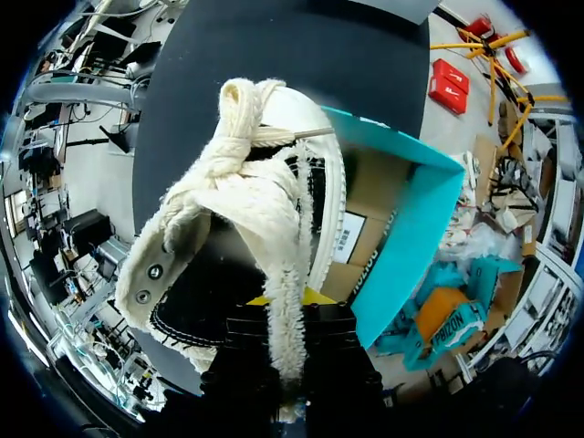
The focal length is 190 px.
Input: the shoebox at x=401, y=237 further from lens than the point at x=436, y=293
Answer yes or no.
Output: no
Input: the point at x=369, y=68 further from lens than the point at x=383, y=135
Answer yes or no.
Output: yes
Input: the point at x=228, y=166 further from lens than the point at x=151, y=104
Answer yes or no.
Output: no
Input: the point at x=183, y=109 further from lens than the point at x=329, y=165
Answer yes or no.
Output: yes
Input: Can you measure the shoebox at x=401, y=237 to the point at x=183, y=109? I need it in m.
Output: 0.526 m
